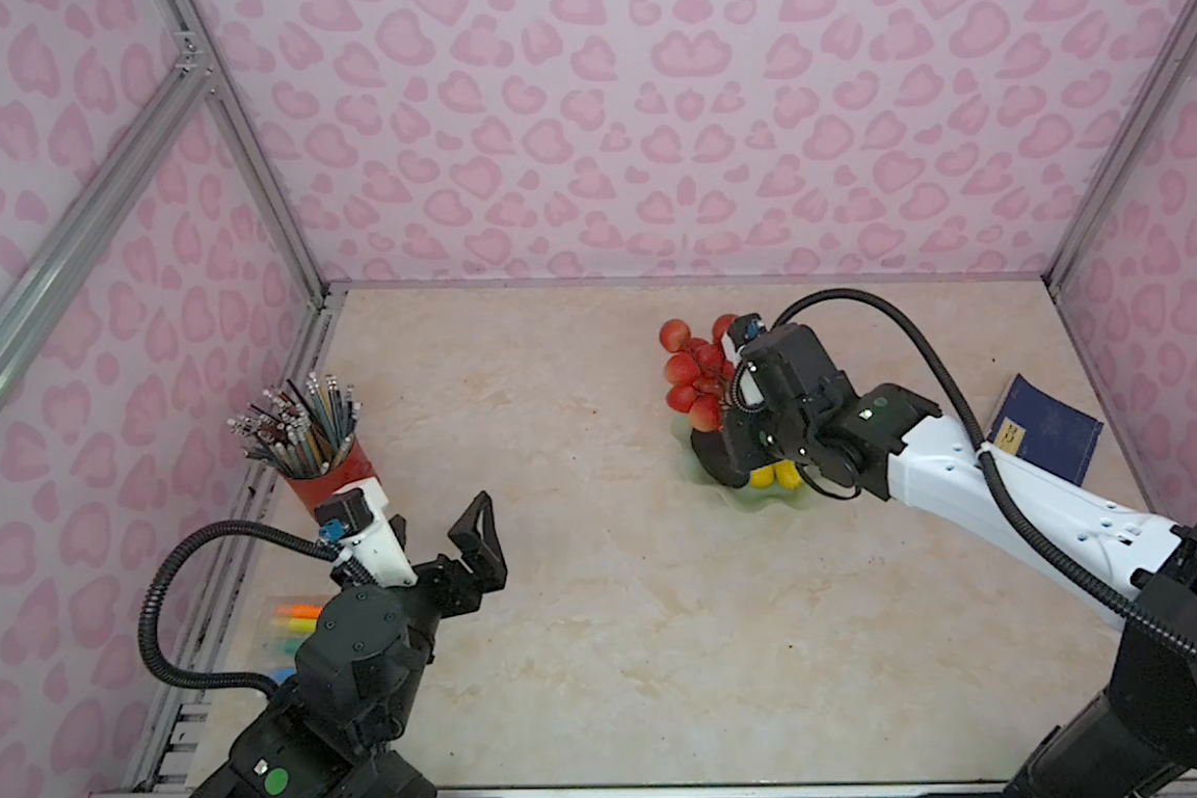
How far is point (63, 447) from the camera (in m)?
0.757
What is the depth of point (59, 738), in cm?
74.4
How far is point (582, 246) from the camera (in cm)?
121.8
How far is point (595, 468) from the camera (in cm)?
101.8
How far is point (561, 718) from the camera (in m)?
0.827
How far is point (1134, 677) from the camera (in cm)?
46.8
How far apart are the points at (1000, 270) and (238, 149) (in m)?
1.155
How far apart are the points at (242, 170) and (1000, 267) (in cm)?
115.2
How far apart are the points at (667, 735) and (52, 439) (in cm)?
67.4
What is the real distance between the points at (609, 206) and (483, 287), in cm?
25.1
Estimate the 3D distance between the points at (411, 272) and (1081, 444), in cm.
101.3
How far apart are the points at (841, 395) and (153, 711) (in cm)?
83.6
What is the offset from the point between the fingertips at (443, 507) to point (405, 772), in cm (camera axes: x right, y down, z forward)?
-2.0, 22.0, -4.9
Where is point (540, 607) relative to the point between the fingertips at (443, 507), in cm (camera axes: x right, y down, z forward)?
6.7, 15.1, 17.6
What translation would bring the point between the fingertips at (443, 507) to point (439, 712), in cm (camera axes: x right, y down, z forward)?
-3.4, 24.3, 11.2
